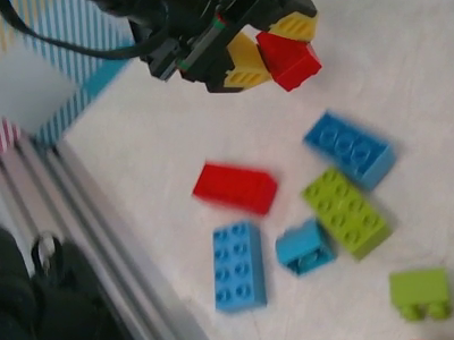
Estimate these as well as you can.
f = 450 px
If you ran np.fliplr on the photo, which side would the lime brick seen at 344,212 appear on, right or left? -> left
After mirroring the image left-to-right, is the blue brick seen at 359,153 on the right or left side? -> left
If the picture were mirrored top-to-bottom, would the blue lego seen at 303,249 then sit nearer the bottom edge than the blue brick seen at 359,153? -> no
